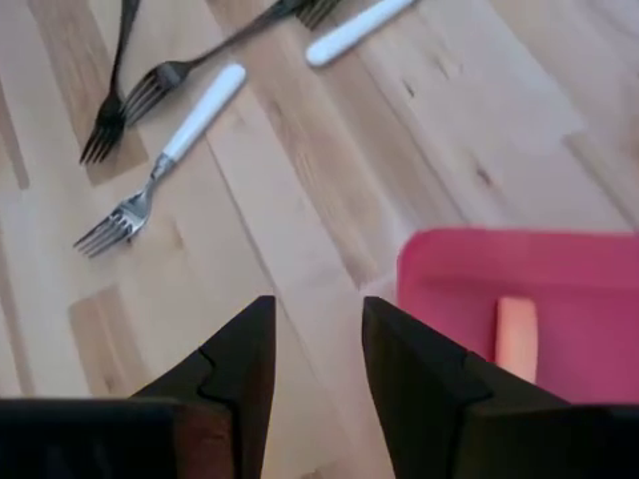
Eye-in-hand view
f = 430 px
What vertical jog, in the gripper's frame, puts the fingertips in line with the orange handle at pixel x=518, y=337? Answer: Move the gripper 70 mm down.
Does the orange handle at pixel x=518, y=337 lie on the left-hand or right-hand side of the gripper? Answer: right
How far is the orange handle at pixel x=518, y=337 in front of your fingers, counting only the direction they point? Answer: Still 96 mm.
